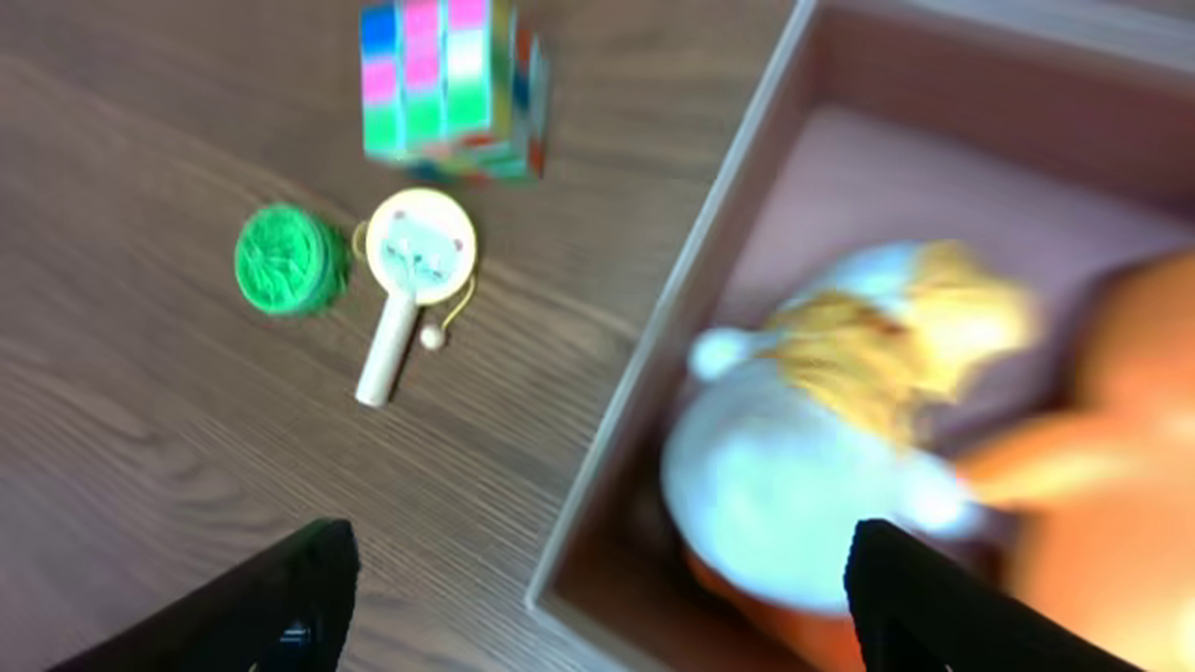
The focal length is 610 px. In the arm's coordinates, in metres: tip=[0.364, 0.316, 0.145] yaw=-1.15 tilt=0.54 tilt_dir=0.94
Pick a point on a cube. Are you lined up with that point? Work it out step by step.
Cube: pixel (454, 66)
Where the gripper would land: (680, 459)
Error right in the image: about -0.084 m
Error up in the image: about 0.137 m
Image right, in the arm's axes = (cos(yaw), sin(yaw)) = (cos(-1.15), sin(-1.15)) = (0.408, -0.913)
Image up, in the arm's axes = (-sin(yaw), cos(yaw)) = (0.913, 0.408)
Move = error right * image right + error up * image up = -0.084 * (0.408, -0.913) + 0.137 * (0.913, 0.408) = (0.091, 0.133) m
Target = tip + move = (0.364, 0.316) + (0.091, 0.133) = (0.455, 0.449) m
Distance to move = sqrt(0.091^2 + 0.133^2) = 0.161 m
Lined up (within 0.02 m)? 0.161 >= 0.02, so no
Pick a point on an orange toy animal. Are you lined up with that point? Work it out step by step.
Orange toy animal: pixel (1089, 467)
Where the gripper would land: (680, 459)
Error right in the image: about 0.108 m
Error up in the image: about 0.002 m
Image right, in the arm's axes = (cos(yaw), sin(yaw)) = (cos(-1.15), sin(-1.15)) = (0.408, -0.913)
Image up, in the arm's axes = (-sin(yaw), cos(yaw)) = (0.913, 0.408)
Move = error right * image right + error up * image up = 0.108 * (0.408, -0.913) + 0.002 * (0.913, 0.408) = (0.046, -0.098) m
Target = tip + move = (0.364, 0.316) + (0.046, -0.098) = (0.410, 0.218) m
Distance to move = sqrt(0.046^2 + (-0.098)^2) = 0.108 m
Lined up (within 0.02 m)? 0.108 >= 0.02, so no
